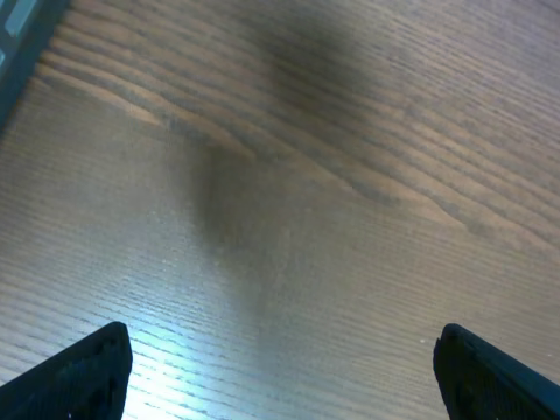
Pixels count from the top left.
Depth comparison between the spot at pixel (71, 397) and the spot at pixel (289, 100): which is farther? Answer in JSON. -> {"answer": "spot at pixel (289, 100)"}
Depth comparison between the spot at pixel (18, 364) and the spot at pixel (345, 55): which is farther? Answer in JSON. -> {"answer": "spot at pixel (345, 55)"}
Depth comparison between the spot at pixel (32, 333) and the spot at pixel (428, 254): which is farther? Answer in JSON. -> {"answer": "spot at pixel (428, 254)"}
how far apart the spot at pixel (18, 364) and the spot at pixel (32, 333)
Give it in centimetres. A rough figure will do. Answer in JSON. -> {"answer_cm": 2}
So how far away from us is the spot at pixel (439, 203) in this picture in centimetres? A rough figure will do. Answer in JSON. -> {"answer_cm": 27}
what's the real distance the spot at pixel (428, 254) to the spot at pixel (439, 203)
Give it in centimetres. A rough figure will do. Answer in JSON. -> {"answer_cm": 4}
